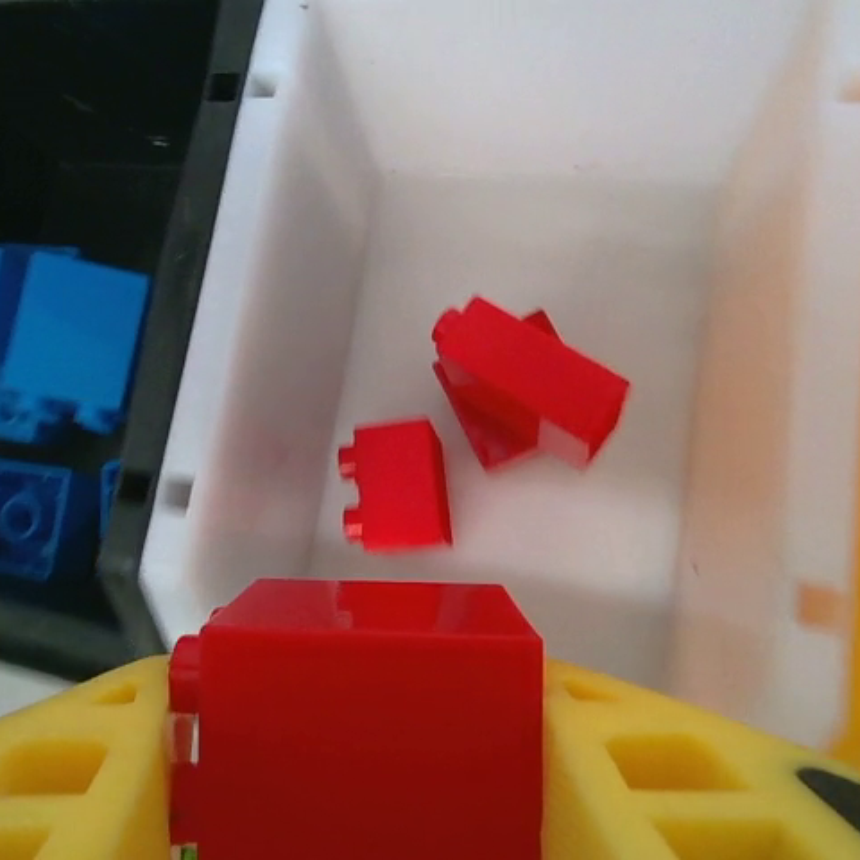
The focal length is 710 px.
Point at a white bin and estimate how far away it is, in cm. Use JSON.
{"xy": [654, 171], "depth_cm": 19.3}
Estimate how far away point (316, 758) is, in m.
0.075
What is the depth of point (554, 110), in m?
0.178
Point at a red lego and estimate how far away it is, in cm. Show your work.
Location: (371, 708)
Opposite edges: (199, 720), (540, 720)
Span in the image = 540 - 199 = 341 px
True span ≈ 3.6 cm
Depth = focal length * true span / span in the image = 710 * 3.6 / 341 = 7.5 cm
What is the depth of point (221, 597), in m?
0.150
